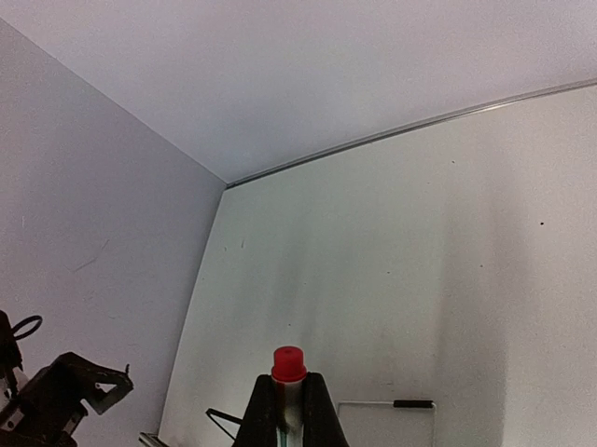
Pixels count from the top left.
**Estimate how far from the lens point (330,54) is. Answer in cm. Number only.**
51.3

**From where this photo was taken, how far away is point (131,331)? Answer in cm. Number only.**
67.1

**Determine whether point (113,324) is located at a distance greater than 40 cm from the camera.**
Yep

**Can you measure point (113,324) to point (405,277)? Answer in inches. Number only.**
24.7

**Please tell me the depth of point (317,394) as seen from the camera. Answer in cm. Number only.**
8.3

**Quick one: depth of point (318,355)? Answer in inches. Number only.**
19.2

